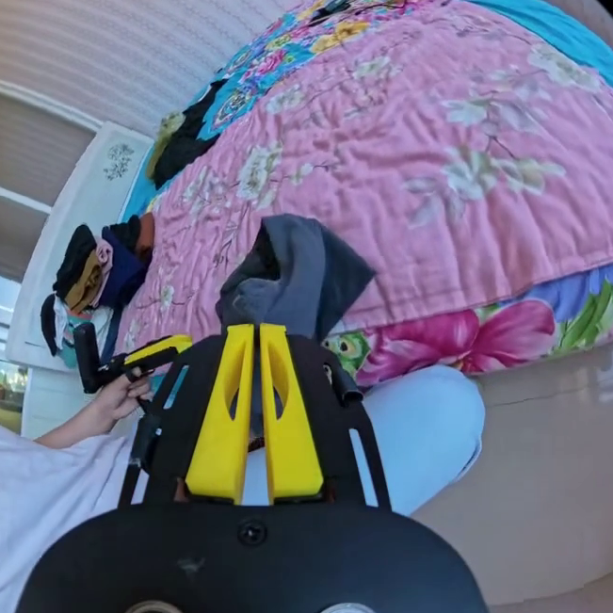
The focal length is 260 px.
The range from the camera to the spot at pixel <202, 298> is 59.5 cm.
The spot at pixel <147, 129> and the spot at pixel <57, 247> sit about 139.1 cm from each other.
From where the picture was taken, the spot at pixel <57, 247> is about 115.1 cm away.
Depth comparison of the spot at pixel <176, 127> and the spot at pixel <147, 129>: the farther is the spot at pixel <147, 129>.
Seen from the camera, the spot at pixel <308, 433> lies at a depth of 7.0 cm.
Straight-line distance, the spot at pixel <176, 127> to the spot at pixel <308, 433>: 184.4 cm.
